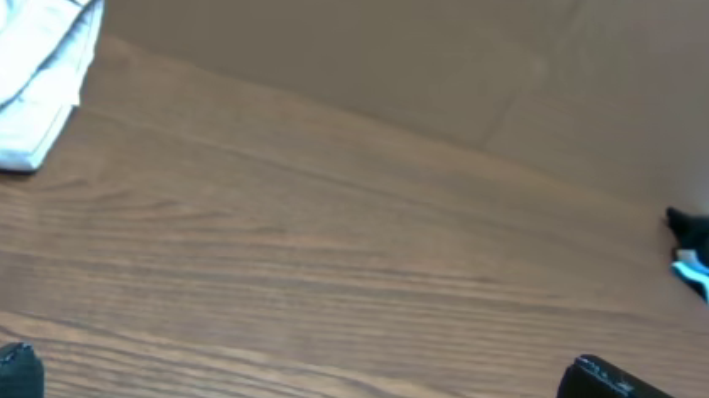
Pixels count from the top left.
Measured from the camera, the closer of the surface at <405, 258> and the surface at <660, 218> is the surface at <405, 258>.
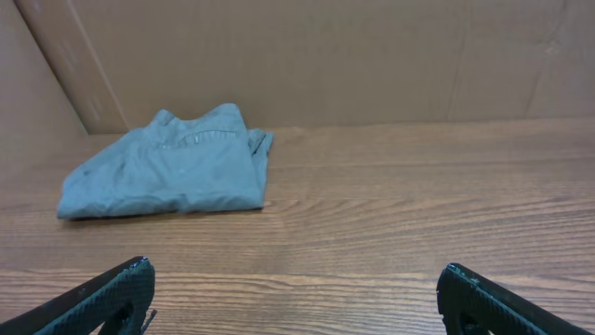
Measured from the camera, the closer of the surface at <179, 126> and the surface at <445, 203> is the surface at <445, 203>.
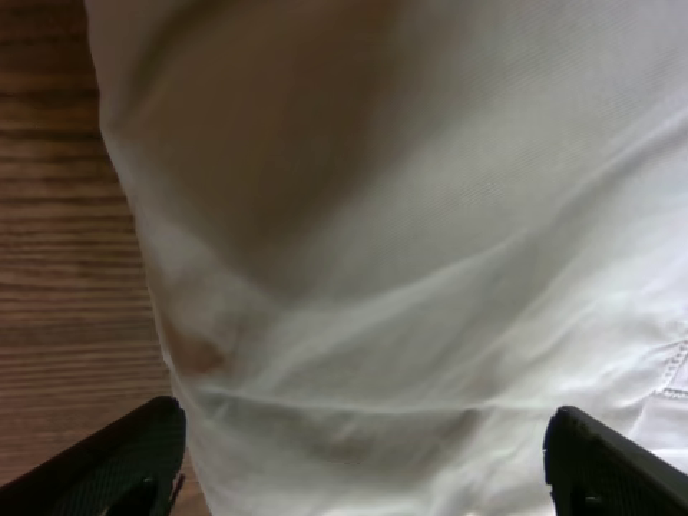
Measured from the camera, the closer of the surface at <578, 27> and the surface at <459, 293> is the surface at <578, 27>.
